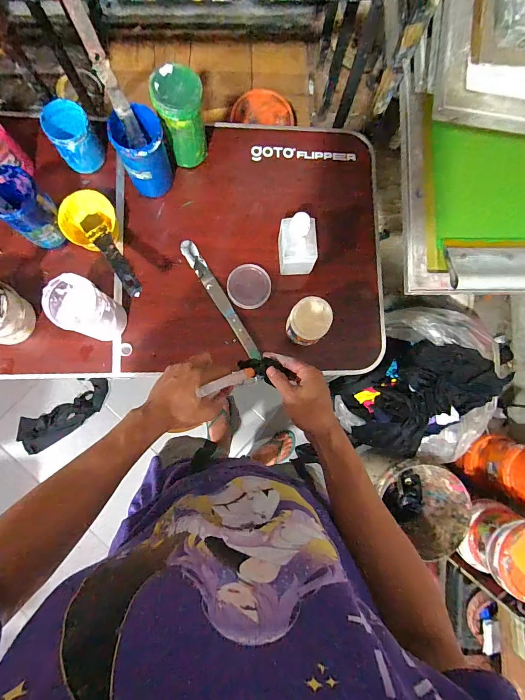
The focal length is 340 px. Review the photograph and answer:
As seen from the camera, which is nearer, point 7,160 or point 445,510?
point 7,160

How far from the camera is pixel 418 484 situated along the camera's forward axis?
134.2 cm

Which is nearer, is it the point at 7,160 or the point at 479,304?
the point at 7,160

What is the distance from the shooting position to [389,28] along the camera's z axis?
2.442 feet

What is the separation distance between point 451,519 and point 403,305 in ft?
2.614

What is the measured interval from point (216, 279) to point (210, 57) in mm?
1116

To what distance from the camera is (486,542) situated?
98.5 cm

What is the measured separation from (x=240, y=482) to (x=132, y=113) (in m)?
0.691

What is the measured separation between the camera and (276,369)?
50.7 cm

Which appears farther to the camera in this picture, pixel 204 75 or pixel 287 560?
pixel 204 75

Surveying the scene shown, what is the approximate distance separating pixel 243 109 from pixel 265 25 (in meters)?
0.357

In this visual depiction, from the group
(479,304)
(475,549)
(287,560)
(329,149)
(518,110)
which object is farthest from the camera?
(479,304)

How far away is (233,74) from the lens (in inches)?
54.35

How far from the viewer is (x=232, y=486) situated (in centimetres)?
38.6

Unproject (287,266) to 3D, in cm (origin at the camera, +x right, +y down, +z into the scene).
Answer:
(5.4, -17.6, 73.9)

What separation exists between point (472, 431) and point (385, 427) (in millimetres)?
269

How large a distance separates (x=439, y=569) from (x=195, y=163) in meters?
1.606

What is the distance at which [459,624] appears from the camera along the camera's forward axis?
119.9 centimetres

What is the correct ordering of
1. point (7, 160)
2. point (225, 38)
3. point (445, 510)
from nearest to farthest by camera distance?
point (7, 160) → point (445, 510) → point (225, 38)

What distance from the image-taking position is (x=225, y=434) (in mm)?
1372

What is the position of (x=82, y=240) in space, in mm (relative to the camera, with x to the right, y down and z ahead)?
(-400, -239, 770)

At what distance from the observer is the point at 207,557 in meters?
0.253

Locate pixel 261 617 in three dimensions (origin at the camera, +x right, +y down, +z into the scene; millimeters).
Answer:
(0, 174, 208)
